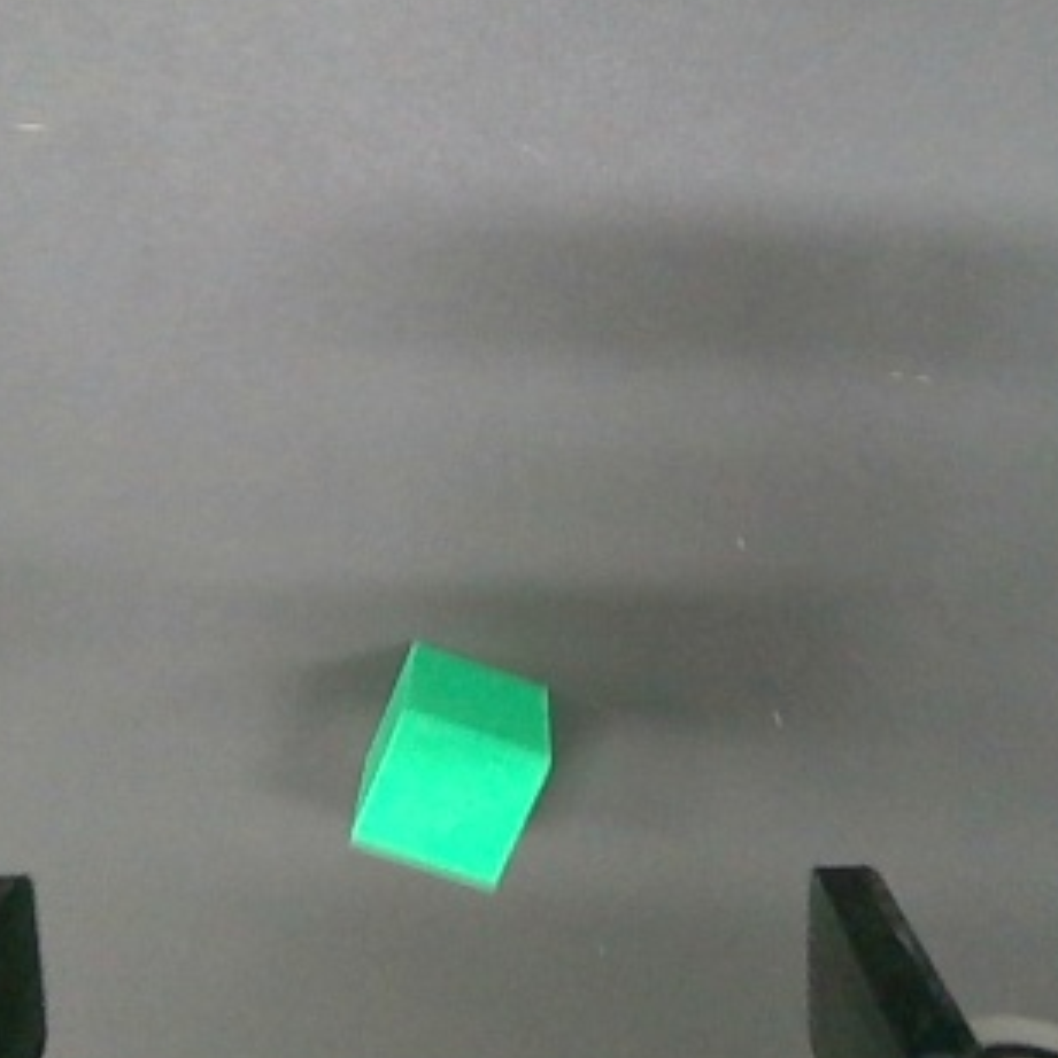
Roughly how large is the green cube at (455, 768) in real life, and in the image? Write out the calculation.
Real size ≈ 4.6 cm
Opposite edges: (422, 866), (490, 671)
Size in the image = √((490 − 422)² + (866 − 671)²) = 207 px
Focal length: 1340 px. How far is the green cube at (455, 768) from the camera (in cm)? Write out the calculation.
Depth = focal length × real size ÷ size in the image = 1340 × 4.6 ÷ 207 = 29.8 cm
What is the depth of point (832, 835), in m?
0.330
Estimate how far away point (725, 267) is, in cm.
28.9
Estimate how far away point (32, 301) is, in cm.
29.0
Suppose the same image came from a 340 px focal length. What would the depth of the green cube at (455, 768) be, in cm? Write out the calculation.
Depth = focal length × real size ÷ size in the image = 340 × 4.6 ÷ 207 = 7.6 cm
